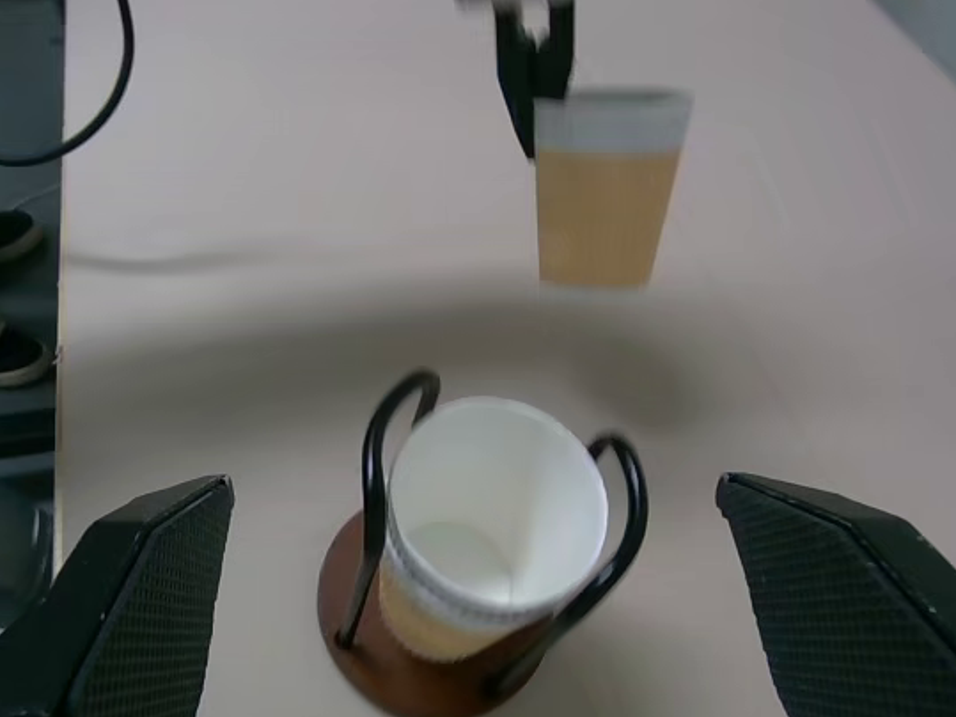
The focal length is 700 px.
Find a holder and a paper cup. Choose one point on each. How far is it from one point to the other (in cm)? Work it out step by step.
Holder: at (417, 689), depth ~ 28.6 cm
Paper cup: at (611, 146), depth ~ 28.6 cm
Offset across the image ~ 23.6 cm
Depth offset = 28.6 - 28.6 = 0.0 cm
Distance = sqrt(offset across the image**2 + depth offset**2) = sqrt(23.6**2 + 0.0**2) = 23.6 cm
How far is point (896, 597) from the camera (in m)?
0.07
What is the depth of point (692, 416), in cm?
38.3
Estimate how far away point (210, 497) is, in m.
0.09
